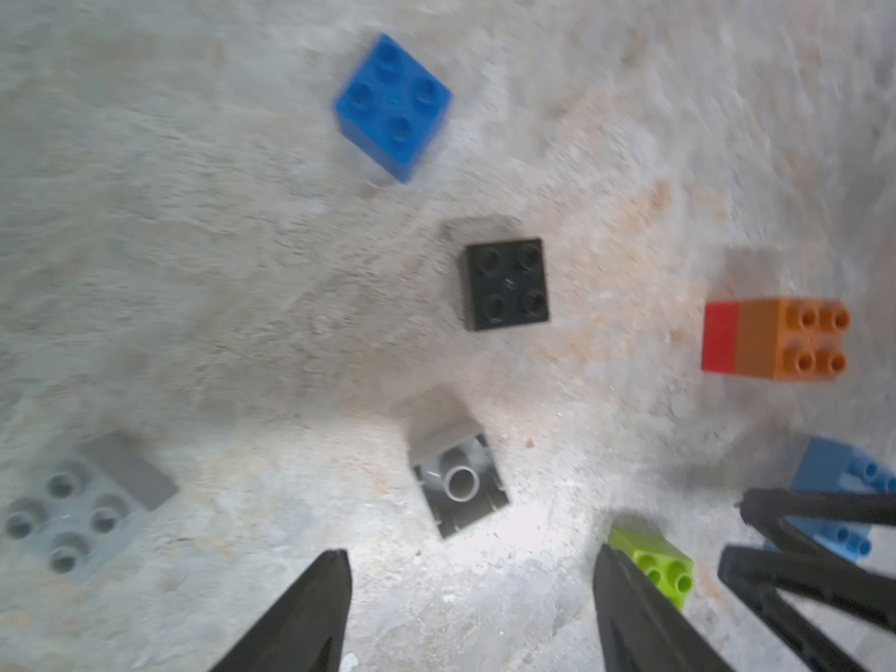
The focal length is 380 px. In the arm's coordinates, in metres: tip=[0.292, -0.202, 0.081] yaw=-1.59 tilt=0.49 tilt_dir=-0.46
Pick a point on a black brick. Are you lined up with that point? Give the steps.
Black brick: pixel (506, 285)
Spot straight below the gripper: (445, 487)
Error right in the image: about 0.024 m
Error up in the image: about 0.070 m
Image right, in the arm's axes = (cos(yaw), sin(yaw)) = (cos(-1.59), sin(-1.59)) = (-0.019, -1.000)
Image up, in the arm's axes = (-sin(yaw), cos(yaw)) = (1.000, -0.019)
Move = error right * image right + error up * image up = 0.024 * (-0.019, -1.000) + 0.070 * (1.000, -0.019) = (0.070, -0.025) m
Target = tip + move = (0.292, -0.202) + (0.070, -0.025) = (0.362, -0.227) m
Distance to move = sqrt(0.070^2 + (-0.025)^2) = 0.074 m
Lined up (within 0.02 m)? 0.074 >= 0.02, so no
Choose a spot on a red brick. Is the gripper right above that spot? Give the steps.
Red brick: pixel (720, 340)
Spot straight below the gripper: (445, 487)
Error right in the image: about 0.126 m
Error up in the image: about 0.050 m
Image right, in the arm's axes = (cos(yaw), sin(yaw)) = (cos(-1.59), sin(-1.59)) = (-0.019, -1.000)
Image up, in the arm's axes = (-sin(yaw), cos(yaw)) = (1.000, -0.019)
Move = error right * image right + error up * image up = 0.126 * (-0.019, -1.000) + 0.050 * (1.000, -0.019) = (0.048, -0.127) m
Target = tip + move = (0.292, -0.202) + (0.048, -0.127) = (0.340, -0.329) m
Distance to move = sqrt(0.048^2 + (-0.127)^2) = 0.136 m
Lined up (within 0.02 m)? 0.136 >= 0.02, so no
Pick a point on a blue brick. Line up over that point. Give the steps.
Blue brick: pixel (393, 103)
Spot straight below the gripper: (445, 487)
Error right in the image: about -0.017 m
Error up in the image: about 0.130 m
Image right, in the arm's axes = (cos(yaw), sin(yaw)) = (cos(-1.59), sin(-1.59)) = (-0.019, -1.000)
Image up, in the arm's axes = (-sin(yaw), cos(yaw)) = (1.000, -0.019)
Move = error right * image right + error up * image up = -0.017 * (-0.019, -1.000) + 0.130 * (1.000, -0.019) = (0.130, 0.015) m
Target = tip + move = (0.292, -0.202) + (0.130, 0.015) = (0.422, -0.187) m
Distance to move = sqrt(0.130^2 + 0.015^2) = 0.131 m
Already lined up (within 0.02 m)? 0.131 >= 0.02, so no
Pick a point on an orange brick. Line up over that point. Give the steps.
Orange brick: pixel (792, 340)
Spot straight below the gripper: (445, 487)
Error right in the image: about 0.134 m
Error up in the image: about 0.051 m
Image right, in the arm's axes = (cos(yaw), sin(yaw)) = (cos(-1.59), sin(-1.59)) = (-0.019, -1.000)
Image up, in the arm's axes = (-sin(yaw), cos(yaw)) = (1.000, -0.019)
Move = error right * image right + error up * image up = 0.134 * (-0.019, -1.000) + 0.051 * (1.000, -0.019) = (0.048, -0.135) m
Target = tip + move = (0.292, -0.202) + (0.048, -0.135) = (0.340, -0.337) m
Distance to move = sqrt(0.048^2 + (-0.135)^2) = 0.143 m
Already lined up (within 0.02 m)? 0.143 >= 0.02, so no
